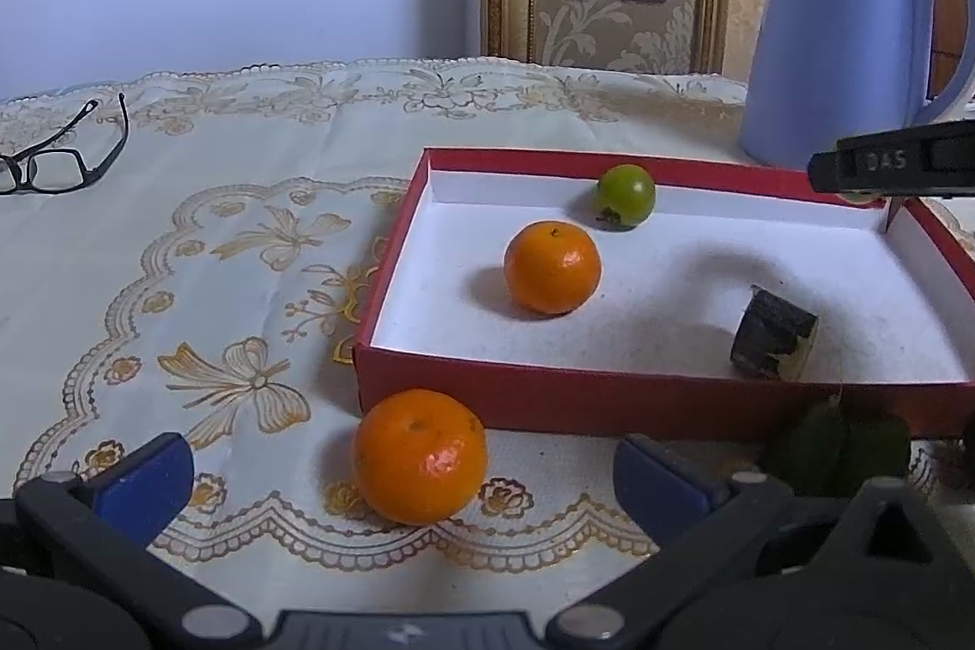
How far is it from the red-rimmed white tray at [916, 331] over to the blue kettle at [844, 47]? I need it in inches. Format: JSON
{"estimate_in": 8.4}
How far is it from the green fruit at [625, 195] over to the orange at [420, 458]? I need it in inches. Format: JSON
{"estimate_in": 8.4}
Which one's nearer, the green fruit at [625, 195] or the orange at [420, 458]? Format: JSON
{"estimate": "orange"}
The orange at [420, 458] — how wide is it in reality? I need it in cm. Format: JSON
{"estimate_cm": 4.1}
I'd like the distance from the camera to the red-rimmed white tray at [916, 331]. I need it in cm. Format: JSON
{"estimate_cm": 25.7}
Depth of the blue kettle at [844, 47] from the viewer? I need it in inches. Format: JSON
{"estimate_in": 13.6}
